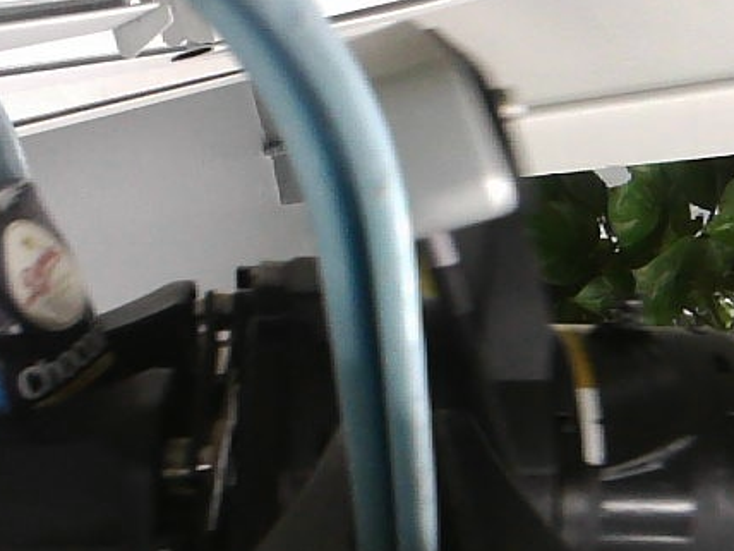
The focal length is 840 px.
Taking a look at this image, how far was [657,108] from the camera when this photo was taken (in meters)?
1.234

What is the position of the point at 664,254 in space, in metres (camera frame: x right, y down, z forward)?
(0.536, -0.036, 1.507)

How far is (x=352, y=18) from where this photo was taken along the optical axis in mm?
544

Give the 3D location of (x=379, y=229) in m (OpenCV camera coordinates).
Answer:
(0.001, -0.004, 0.082)

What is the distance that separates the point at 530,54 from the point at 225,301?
1145 mm

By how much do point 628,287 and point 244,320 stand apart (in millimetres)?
1501

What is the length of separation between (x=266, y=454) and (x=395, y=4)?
0.485 metres

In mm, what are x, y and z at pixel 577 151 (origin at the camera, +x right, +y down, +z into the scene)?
(332, -194, 1322)

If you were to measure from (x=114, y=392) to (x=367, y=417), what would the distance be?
0.119 metres

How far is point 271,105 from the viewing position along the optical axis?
82mm

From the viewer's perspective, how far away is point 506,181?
15.1cm

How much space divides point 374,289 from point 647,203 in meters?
1.500

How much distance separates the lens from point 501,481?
0.094m

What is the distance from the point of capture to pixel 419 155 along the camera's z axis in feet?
0.489

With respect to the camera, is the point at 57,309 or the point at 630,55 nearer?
the point at 57,309

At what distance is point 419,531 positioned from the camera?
0.083 m

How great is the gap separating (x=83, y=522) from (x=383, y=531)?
0.105 metres

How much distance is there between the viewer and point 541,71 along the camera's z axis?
4.201 feet

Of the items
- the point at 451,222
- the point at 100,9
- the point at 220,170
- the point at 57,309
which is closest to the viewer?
the point at 451,222

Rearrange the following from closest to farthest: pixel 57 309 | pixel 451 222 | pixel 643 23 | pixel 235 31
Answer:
pixel 235 31 → pixel 451 222 → pixel 57 309 → pixel 643 23

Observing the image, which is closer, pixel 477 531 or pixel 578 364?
pixel 477 531

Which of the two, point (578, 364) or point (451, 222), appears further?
point (578, 364)

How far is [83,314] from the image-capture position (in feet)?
0.664
